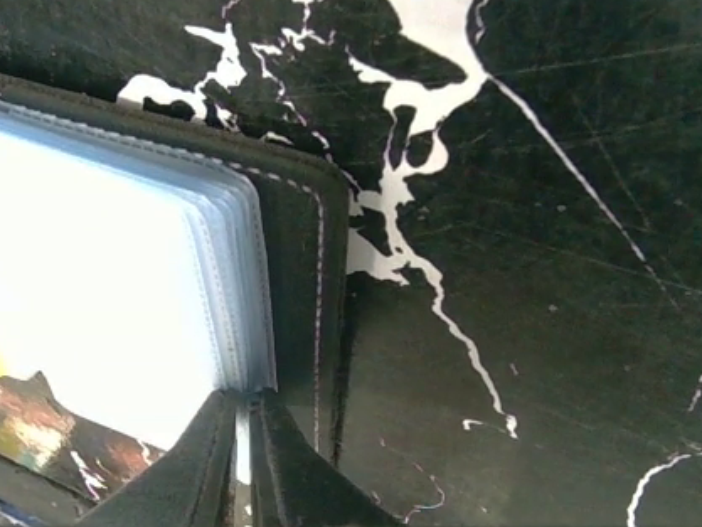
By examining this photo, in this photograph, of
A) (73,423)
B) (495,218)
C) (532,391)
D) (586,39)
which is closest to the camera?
(586,39)

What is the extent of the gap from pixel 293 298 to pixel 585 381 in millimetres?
48

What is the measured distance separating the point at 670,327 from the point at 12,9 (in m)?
0.11

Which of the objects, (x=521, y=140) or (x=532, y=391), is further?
(x=532, y=391)

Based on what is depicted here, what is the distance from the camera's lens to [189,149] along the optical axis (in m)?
0.11

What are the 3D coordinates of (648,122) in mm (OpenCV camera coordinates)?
(32, -15, 86)

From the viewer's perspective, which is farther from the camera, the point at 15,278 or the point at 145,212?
the point at 15,278

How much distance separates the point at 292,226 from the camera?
0.11 meters

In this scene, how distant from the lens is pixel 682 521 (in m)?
0.14

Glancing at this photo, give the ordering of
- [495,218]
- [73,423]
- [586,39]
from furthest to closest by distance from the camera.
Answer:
[73,423]
[495,218]
[586,39]

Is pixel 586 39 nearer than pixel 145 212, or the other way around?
pixel 586 39

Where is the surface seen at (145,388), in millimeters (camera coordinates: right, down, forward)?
(-43, 26, 146)

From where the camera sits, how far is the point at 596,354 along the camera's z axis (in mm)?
114

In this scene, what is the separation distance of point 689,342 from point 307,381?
63 mm

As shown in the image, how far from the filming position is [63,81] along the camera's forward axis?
0.11 metres

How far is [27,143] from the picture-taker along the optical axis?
106 millimetres

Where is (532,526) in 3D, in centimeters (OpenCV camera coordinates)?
(3.8, 5.6, 15.8)

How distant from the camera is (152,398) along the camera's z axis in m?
0.15

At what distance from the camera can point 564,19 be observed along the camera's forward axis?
0.266 feet

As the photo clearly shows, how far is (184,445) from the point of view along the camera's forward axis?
0.338 feet

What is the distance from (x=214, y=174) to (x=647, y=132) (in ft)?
0.18
